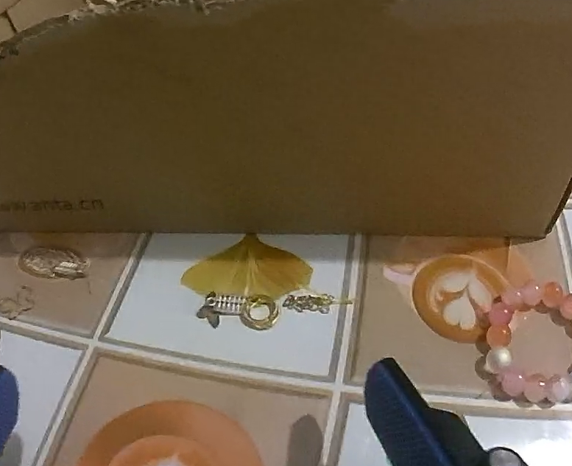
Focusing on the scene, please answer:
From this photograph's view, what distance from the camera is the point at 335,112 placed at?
15.7 centimetres

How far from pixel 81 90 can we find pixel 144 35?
37 millimetres

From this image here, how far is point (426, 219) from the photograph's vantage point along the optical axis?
0.649ft

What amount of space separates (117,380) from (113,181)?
8.8cm

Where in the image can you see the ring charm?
(252, 309)

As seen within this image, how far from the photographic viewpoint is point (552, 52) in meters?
0.123

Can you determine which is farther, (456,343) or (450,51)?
(456,343)

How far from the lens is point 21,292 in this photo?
204mm

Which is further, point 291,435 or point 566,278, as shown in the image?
point 566,278

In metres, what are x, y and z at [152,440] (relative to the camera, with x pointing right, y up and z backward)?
(-0.048, -0.079, -0.155)

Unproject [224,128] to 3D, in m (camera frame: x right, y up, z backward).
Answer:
(-0.022, 0.039, -0.166)

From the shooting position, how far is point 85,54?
0.139m

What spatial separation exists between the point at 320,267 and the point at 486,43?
117mm

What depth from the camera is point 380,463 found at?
14.5 centimetres

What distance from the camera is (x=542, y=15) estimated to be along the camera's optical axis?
11.4 centimetres

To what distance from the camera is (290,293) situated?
194 millimetres

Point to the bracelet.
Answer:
(542, 353)

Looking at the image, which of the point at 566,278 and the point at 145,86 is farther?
the point at 566,278

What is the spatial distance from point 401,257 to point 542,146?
80mm
